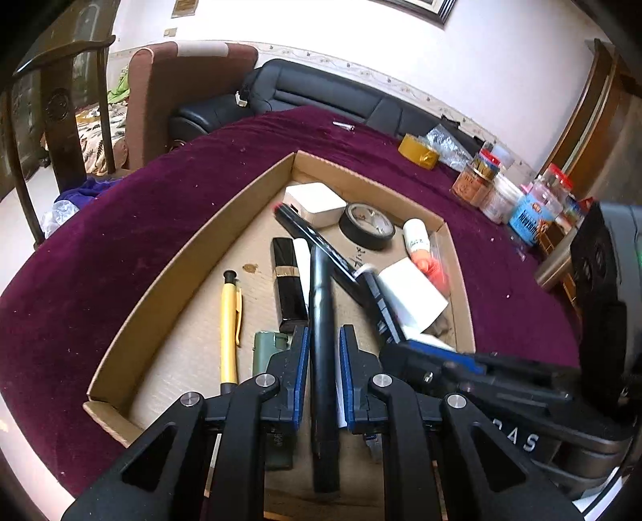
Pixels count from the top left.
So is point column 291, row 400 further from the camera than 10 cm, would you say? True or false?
false
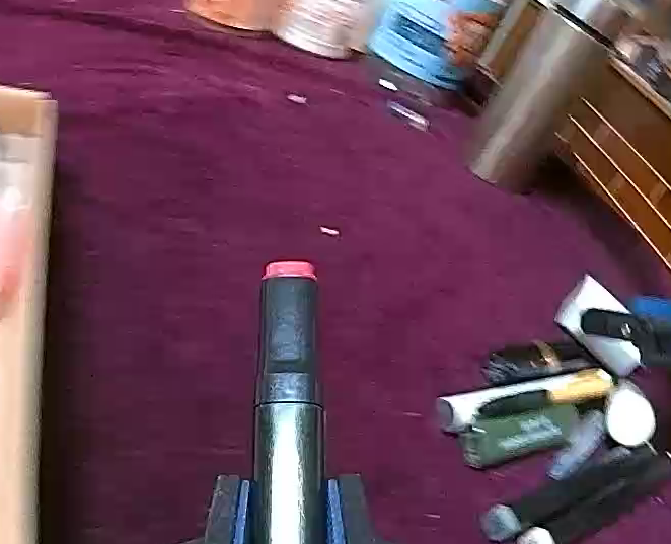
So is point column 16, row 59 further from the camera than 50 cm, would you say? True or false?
false
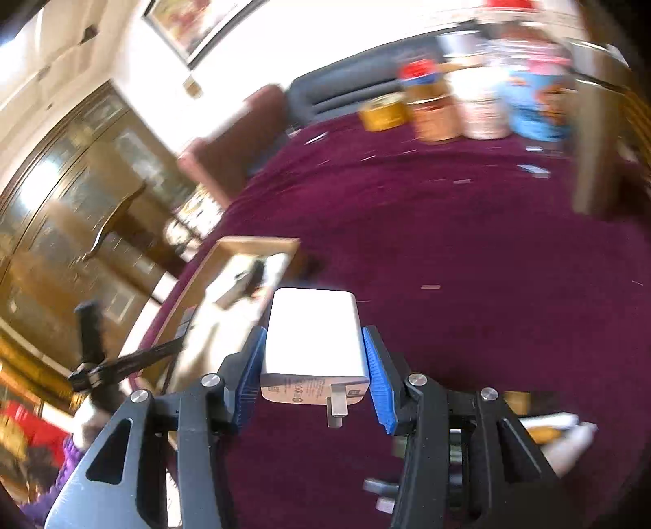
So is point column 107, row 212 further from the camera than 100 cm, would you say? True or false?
true
